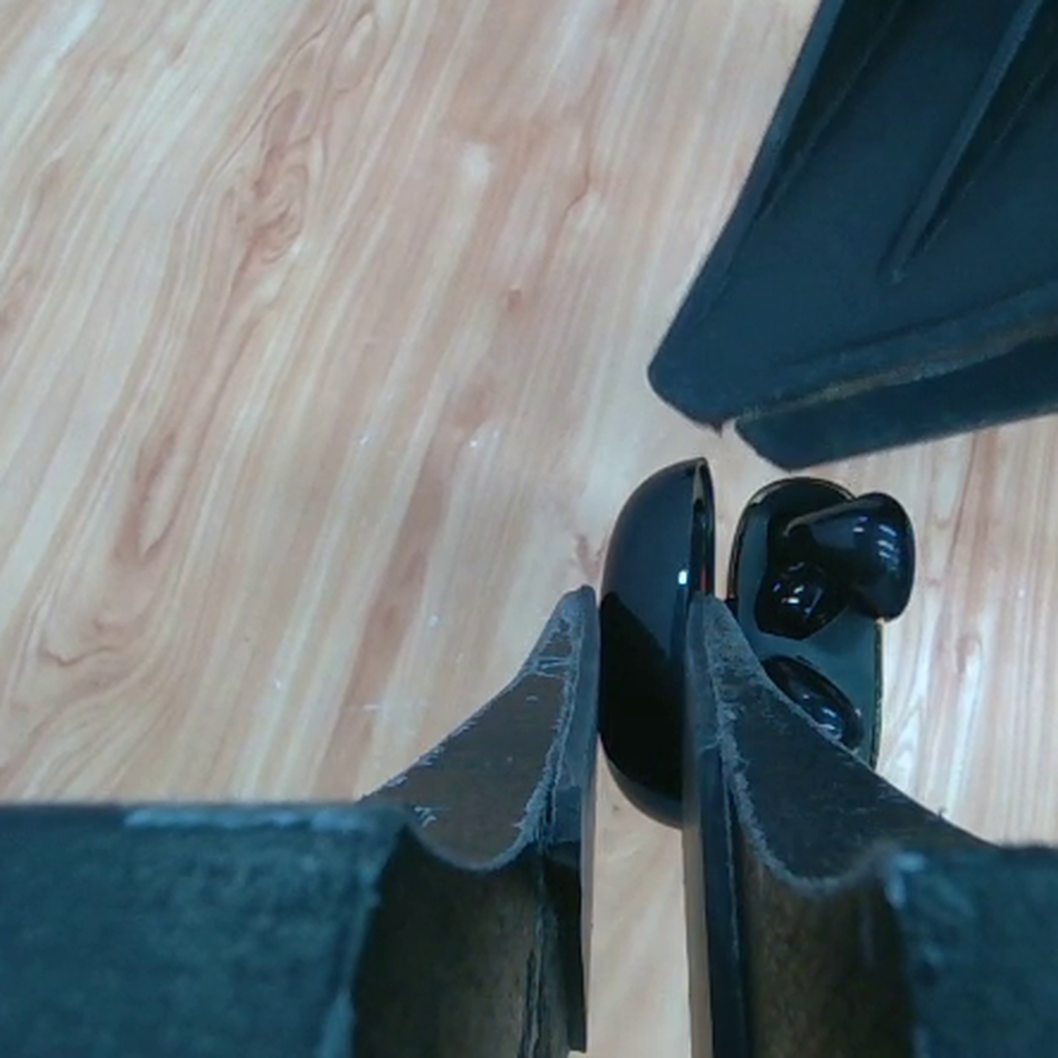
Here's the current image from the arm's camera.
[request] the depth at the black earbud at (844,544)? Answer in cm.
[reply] 14.4 cm
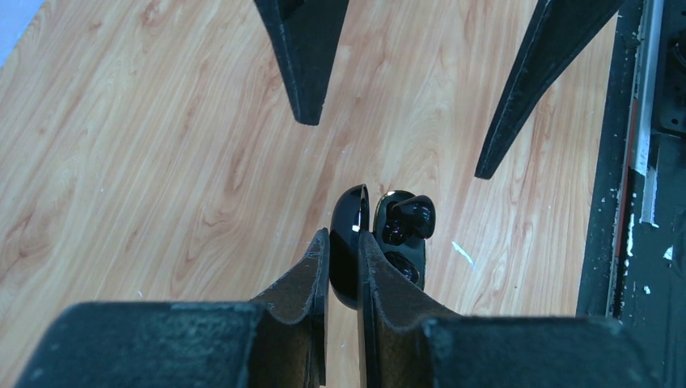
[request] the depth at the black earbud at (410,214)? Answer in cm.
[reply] 14.4 cm
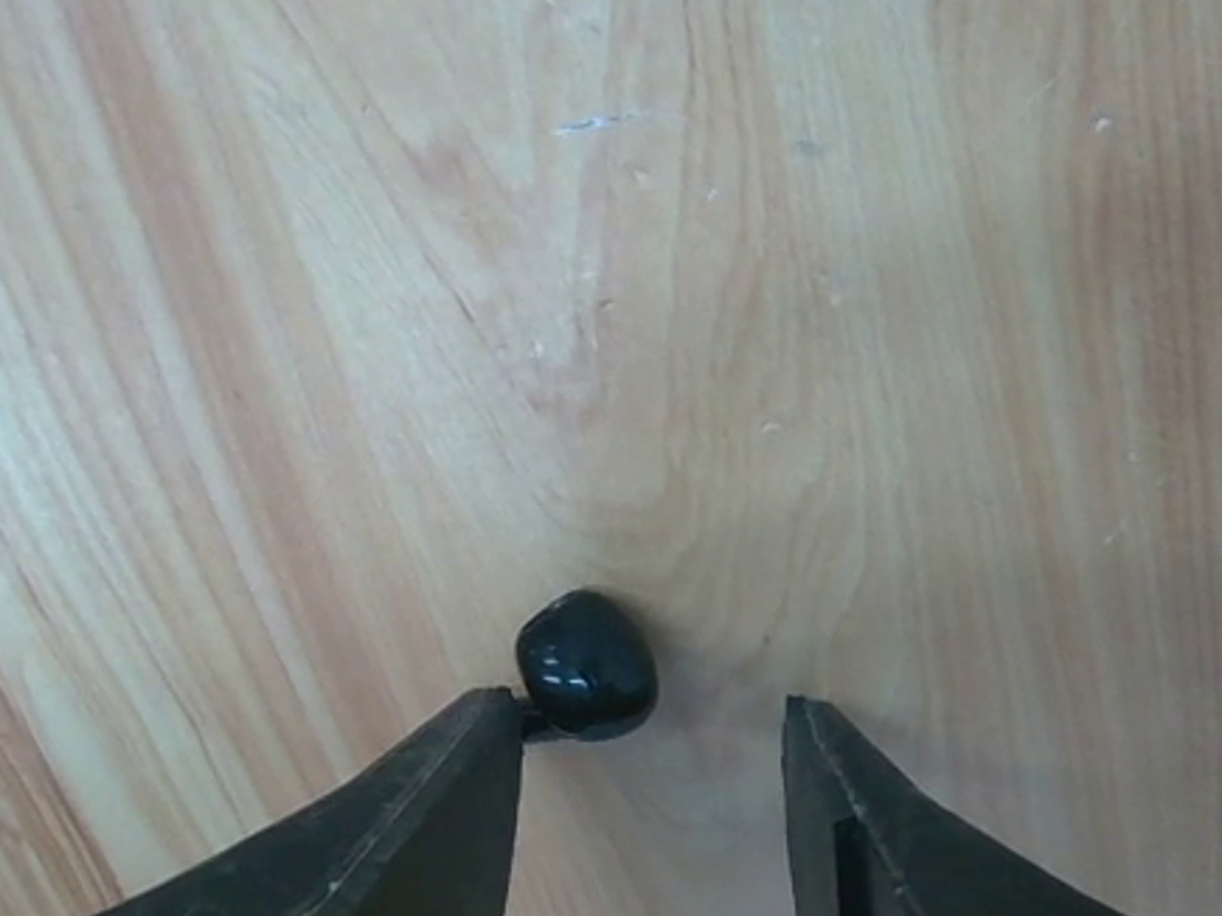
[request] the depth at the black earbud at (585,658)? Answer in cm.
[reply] 14.6 cm
